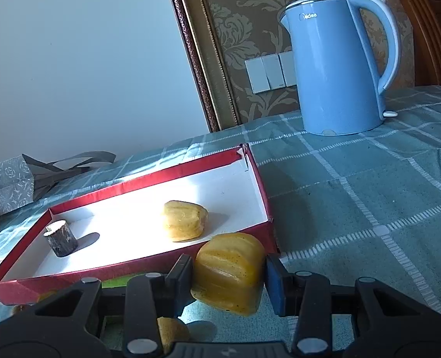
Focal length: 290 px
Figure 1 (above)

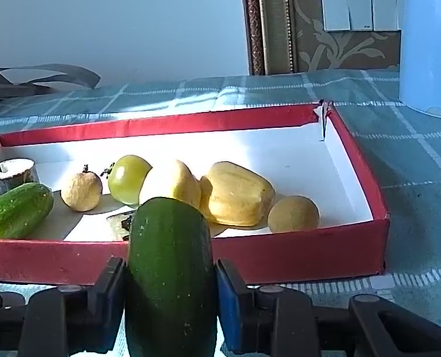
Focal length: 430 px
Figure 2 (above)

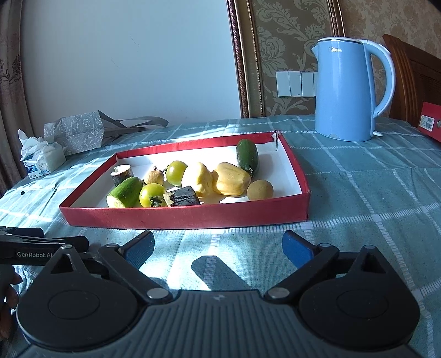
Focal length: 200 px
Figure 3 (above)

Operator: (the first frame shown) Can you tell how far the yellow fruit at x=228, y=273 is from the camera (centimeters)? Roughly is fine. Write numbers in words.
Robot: Twelve centimetres.
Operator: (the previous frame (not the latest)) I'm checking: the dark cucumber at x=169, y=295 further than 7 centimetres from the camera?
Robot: Yep.
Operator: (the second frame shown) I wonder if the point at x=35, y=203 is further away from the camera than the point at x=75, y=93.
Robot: Nope.
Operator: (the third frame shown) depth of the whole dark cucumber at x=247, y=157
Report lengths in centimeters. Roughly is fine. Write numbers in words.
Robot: Twenty-eight centimetres.
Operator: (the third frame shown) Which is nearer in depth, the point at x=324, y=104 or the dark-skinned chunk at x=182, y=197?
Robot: The dark-skinned chunk at x=182, y=197.
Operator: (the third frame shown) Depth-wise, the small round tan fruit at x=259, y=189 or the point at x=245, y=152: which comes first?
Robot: The small round tan fruit at x=259, y=189.
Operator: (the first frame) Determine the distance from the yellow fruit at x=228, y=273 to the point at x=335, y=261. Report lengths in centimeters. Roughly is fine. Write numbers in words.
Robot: Eleven centimetres.
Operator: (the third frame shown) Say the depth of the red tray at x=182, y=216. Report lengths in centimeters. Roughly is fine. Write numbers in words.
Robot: Twenty centimetres.
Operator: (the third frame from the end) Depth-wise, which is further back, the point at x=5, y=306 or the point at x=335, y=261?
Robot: The point at x=5, y=306.
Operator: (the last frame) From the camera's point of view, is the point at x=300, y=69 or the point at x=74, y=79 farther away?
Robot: The point at x=74, y=79.
